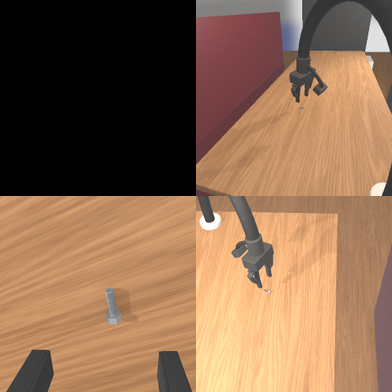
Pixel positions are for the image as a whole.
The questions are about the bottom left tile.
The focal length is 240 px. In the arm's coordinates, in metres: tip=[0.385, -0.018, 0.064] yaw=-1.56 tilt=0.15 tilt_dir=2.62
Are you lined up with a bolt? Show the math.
Bolt: at (112, 308)
Spot straight below the gripper: (117, 296)
Gap right in the picture ≈ -0.003 m
Gap up in the picture ≈ -0.005 m
Picture right, in the arm's axes = (cos(yaw), sin(yaw)) = (cos(-1.56), sin(-1.56)) = (0.011, -1.000)
Picture up, in the arm's axes = (-sin(yaw), cos(yaw)) = (1.000, 0.011)
Move = gap right * picture right + gap up * picture up = -0.003 * (0.011, -1.000) + (-0.005) * (1.000, 0.011) = (-0.005, 0.003) m
New position = tip + move = (0.385, -0.018) + (-0.005, 0.003) = (0.380, -0.015) m
Distance to move = sqrt((-0.005)^2 + 0.003^2) = 0.006 m
Lined up (within 0.02 m)? 0.006 < 0.02, so yes
